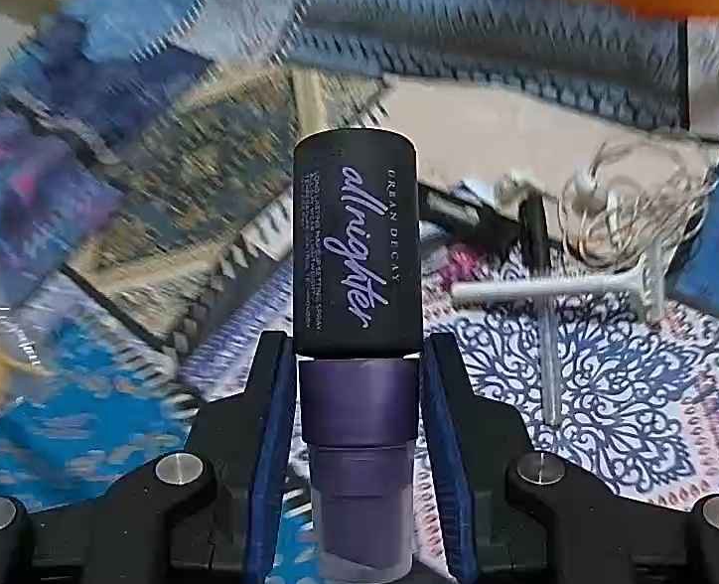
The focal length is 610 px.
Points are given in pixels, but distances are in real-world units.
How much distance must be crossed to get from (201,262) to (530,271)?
7.56 inches

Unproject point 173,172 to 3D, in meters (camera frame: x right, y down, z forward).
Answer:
(-0.135, -0.084, 0.423)

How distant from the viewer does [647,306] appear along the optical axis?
0.885 ft

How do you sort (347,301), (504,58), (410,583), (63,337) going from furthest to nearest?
(504,58) → (63,337) → (410,583) → (347,301)

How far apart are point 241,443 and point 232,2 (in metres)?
0.641

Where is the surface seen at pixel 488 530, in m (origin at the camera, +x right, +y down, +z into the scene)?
(0.017, 0.032, 0.075)

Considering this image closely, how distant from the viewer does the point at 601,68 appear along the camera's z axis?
39.6 cm

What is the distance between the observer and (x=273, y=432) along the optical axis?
91 mm

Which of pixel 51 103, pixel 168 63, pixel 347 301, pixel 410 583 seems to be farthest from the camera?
pixel 168 63

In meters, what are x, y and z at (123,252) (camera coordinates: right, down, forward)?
(-0.157, -0.023, 0.387)

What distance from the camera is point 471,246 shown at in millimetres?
320

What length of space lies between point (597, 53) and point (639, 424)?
0.275 meters

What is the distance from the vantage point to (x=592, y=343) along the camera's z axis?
0.273 m

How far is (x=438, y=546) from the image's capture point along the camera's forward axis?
0.242m

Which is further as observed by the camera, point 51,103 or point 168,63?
point 168,63

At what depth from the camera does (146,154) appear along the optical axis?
17.49 inches

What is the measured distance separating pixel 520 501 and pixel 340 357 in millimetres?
44

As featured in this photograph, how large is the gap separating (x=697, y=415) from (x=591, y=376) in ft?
0.177

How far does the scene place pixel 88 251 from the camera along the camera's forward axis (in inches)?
15.63

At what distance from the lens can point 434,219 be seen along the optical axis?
330 mm

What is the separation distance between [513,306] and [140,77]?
0.429 m

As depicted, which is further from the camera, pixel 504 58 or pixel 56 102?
pixel 56 102

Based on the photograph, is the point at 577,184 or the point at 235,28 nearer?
the point at 577,184
